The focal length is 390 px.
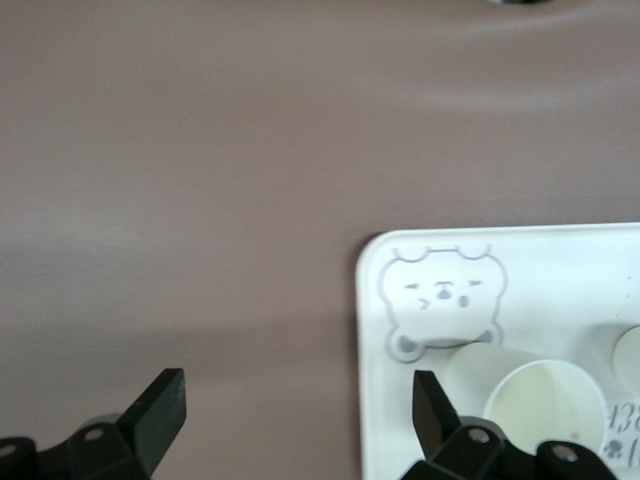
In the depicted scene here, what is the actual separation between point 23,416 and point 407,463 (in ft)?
0.94

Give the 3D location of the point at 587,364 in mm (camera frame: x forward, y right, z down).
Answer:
(311, 214, 97)

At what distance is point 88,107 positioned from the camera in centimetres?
28.5

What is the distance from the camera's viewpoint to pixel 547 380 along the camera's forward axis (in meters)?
0.27

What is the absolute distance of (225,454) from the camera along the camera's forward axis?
290 mm

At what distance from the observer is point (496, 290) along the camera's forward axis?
304 millimetres

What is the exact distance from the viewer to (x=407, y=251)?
0.976 ft

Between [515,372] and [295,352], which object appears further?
[295,352]

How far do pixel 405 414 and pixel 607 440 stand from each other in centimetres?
17.0

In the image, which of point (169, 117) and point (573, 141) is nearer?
point (169, 117)

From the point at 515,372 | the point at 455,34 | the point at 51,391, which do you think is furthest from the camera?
the point at 455,34

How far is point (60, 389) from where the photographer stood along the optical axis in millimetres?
282

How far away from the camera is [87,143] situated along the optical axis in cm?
28.4

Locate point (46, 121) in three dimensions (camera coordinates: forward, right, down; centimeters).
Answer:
(28.2, -20.3, -9.0)

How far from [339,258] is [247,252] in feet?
0.23

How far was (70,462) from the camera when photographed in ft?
0.31

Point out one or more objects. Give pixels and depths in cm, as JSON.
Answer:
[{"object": "cup", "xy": [545, 406], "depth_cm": 28.1}]
